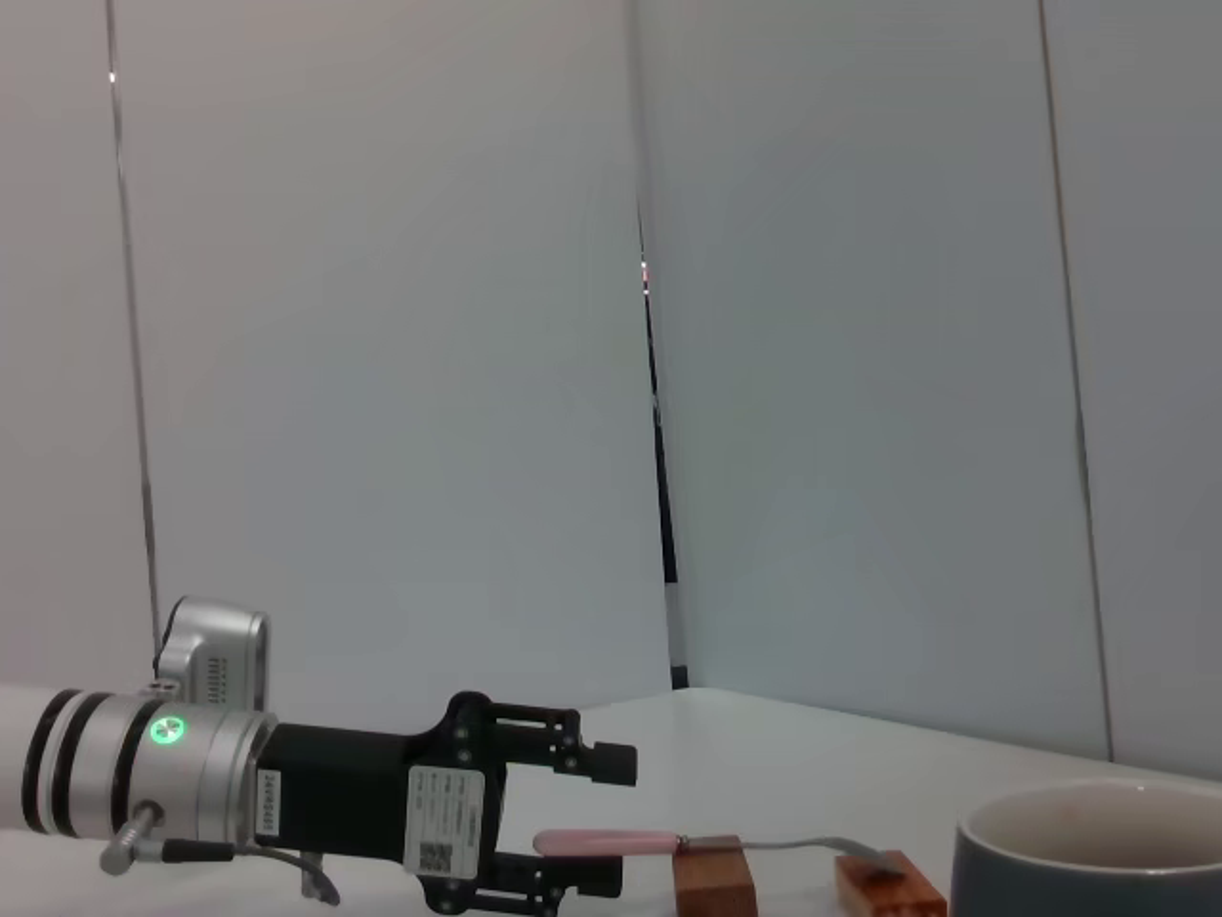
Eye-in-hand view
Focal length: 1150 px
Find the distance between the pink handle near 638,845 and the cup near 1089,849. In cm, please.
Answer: Somewhere around 19.8 cm.
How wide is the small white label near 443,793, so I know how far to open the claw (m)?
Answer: About 0.027 m across.
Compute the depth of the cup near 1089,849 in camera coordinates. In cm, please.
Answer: Its depth is about 32.7 cm.
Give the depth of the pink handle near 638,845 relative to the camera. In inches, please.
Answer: Maybe 18.6 in.
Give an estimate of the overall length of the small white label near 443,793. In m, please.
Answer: 0.037 m end to end.
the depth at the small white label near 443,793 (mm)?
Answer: Close to 418 mm.
